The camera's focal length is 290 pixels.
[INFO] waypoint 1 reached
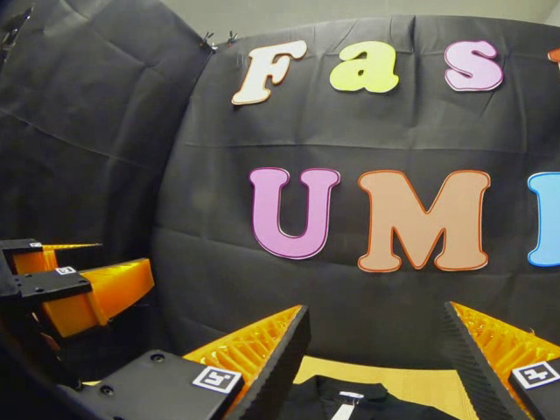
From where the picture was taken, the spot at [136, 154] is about 0.939 metres away.
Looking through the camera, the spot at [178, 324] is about 1.001 metres away.
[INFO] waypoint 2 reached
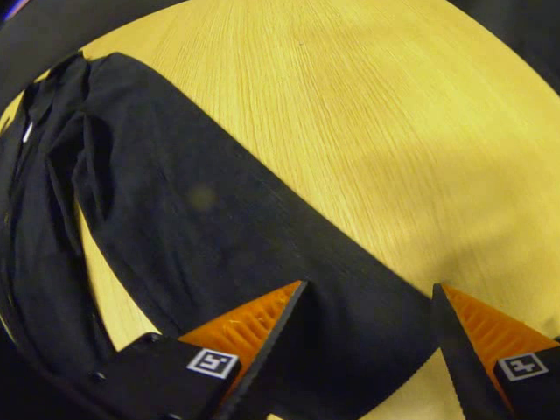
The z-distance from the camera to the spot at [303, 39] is 0.268 metres.
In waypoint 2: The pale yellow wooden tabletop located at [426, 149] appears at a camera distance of 0.183 metres.
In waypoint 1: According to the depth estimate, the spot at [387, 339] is 0.668 metres from the camera.
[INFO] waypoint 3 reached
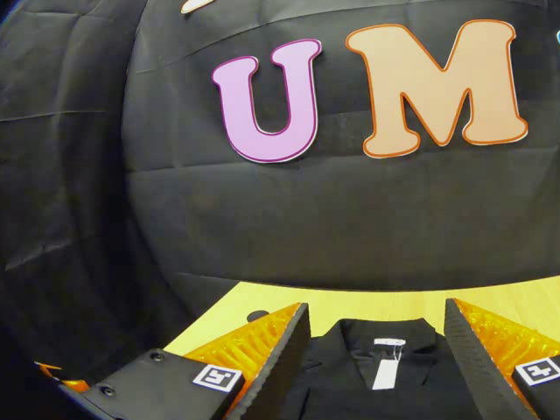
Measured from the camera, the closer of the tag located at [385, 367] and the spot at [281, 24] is the tag located at [385, 367].
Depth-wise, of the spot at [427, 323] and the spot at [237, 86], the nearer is the spot at [427, 323].
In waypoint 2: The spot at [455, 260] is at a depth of 0.149 metres.
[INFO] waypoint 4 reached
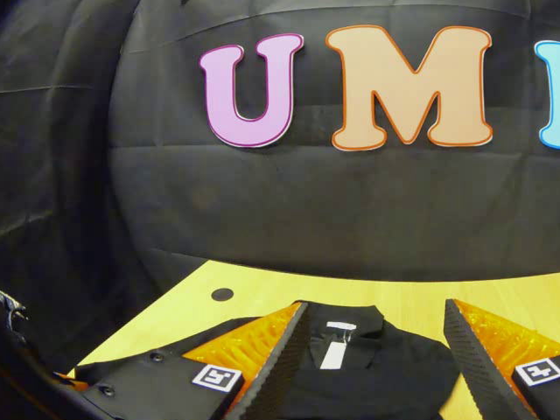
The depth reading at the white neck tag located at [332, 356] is 0.401 metres.
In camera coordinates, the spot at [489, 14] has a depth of 0.353 metres.
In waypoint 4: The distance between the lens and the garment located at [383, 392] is 0.300 metres.
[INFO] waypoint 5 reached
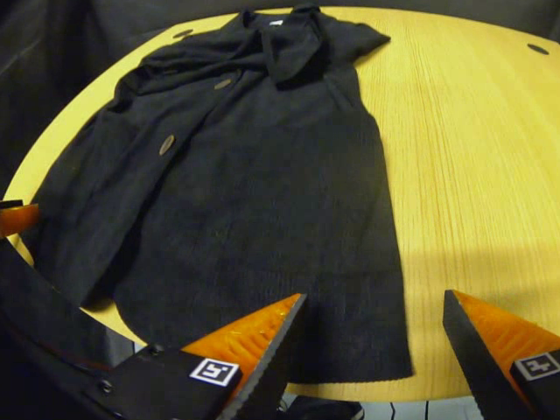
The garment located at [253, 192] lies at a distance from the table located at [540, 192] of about 0.232 metres.
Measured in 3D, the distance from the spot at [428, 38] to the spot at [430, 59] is 0.109 metres.
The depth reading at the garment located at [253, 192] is 0.212 metres.
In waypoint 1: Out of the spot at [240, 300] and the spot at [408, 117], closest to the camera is the spot at [408, 117].
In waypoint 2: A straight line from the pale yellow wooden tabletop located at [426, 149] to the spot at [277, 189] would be 0.111 metres long.
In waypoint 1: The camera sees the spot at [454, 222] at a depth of 0.617 metres.
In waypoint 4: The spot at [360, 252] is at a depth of 0.650 metres.
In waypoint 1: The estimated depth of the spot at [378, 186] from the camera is 0.718 metres.
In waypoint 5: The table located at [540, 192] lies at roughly 0.162 metres from the camera.
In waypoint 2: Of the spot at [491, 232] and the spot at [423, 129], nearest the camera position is the spot at [491, 232].
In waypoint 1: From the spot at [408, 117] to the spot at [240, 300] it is 0.804 metres.
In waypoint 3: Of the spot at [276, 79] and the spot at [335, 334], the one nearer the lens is the spot at [335, 334].
